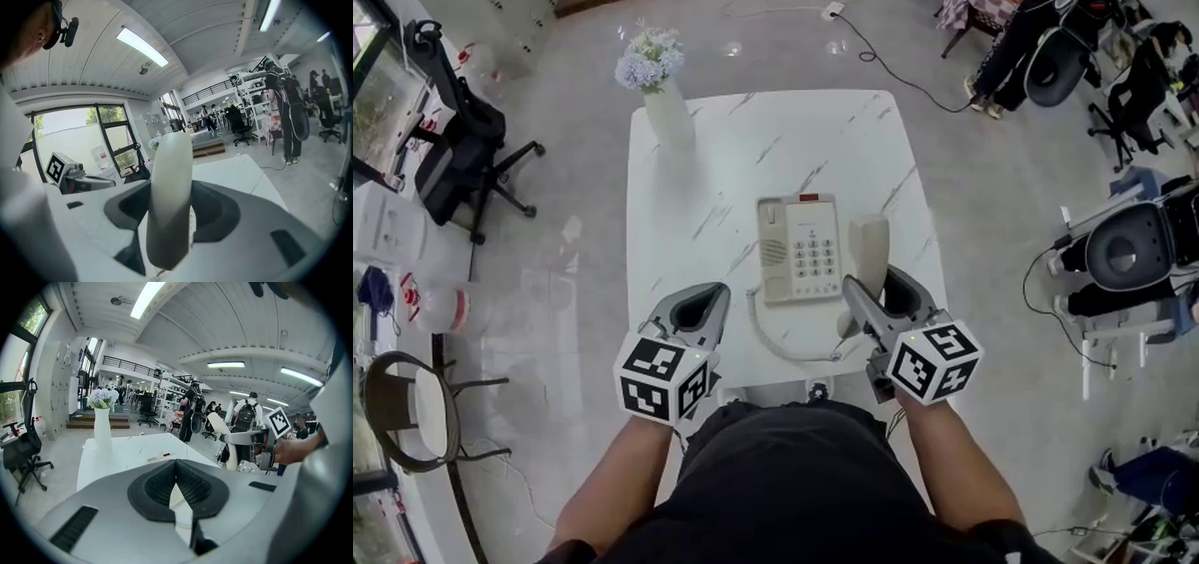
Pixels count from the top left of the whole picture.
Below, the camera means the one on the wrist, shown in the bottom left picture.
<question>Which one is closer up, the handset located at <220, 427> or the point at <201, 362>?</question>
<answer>The handset located at <220, 427>.</answer>
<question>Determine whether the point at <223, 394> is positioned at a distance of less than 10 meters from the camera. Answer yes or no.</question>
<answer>Yes.</answer>
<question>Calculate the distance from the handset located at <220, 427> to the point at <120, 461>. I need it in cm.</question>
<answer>About 46.4 centimeters.</answer>
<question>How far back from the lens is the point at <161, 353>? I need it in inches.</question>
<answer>About 107.7 inches.</answer>
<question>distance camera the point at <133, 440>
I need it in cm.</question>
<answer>About 56.3 centimeters.</answer>
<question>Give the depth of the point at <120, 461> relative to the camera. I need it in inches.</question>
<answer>About 13.9 inches.</answer>
